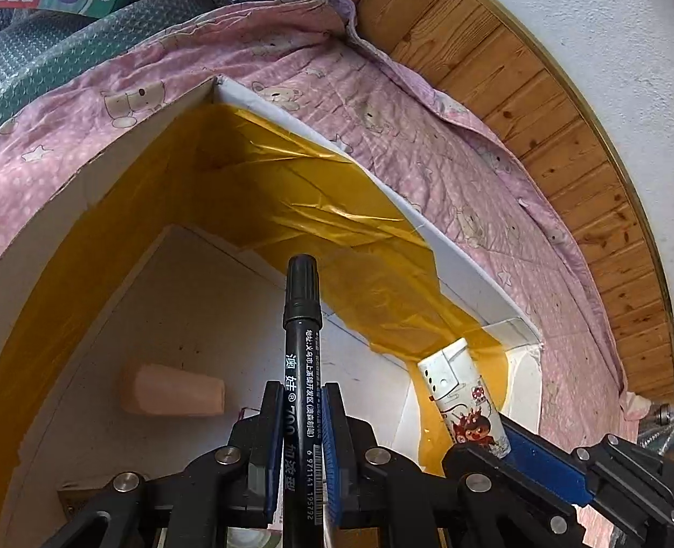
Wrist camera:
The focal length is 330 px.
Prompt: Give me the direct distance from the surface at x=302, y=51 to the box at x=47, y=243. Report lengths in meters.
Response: They're about 0.386 m apart.

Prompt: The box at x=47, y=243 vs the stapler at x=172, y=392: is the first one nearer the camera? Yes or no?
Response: Yes

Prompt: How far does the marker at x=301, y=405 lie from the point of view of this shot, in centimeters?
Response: Estimated at 10.8 cm.

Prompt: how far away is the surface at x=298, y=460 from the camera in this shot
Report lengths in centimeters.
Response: 9.7 cm or so.

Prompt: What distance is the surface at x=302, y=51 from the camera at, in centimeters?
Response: It's 34.4 cm away.

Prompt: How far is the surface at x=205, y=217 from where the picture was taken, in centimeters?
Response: 18.7 cm from the camera.

